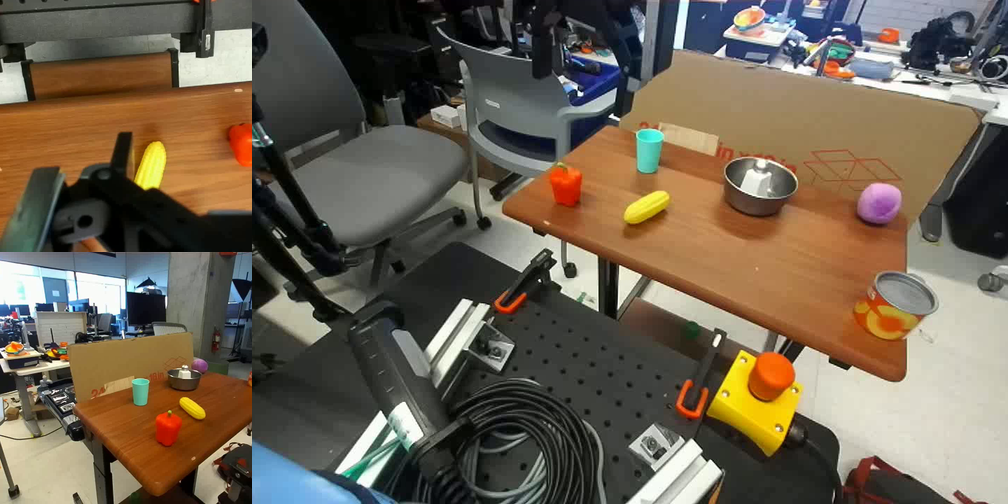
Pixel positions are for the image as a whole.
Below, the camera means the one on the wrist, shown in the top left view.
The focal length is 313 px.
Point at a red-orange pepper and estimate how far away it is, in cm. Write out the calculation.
Location: (251, 144)
Edge pixels: (250, 123), (250, 166)
Size in pixels = 166 - 123 = 43 px
True size ≈ 5.6 cm
Depth = focal length · true size / size in pixels = 313 · 5.6 / 43 = 40.8 cm
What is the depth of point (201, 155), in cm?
43.6
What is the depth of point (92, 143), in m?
0.398
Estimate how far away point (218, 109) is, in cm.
41.9
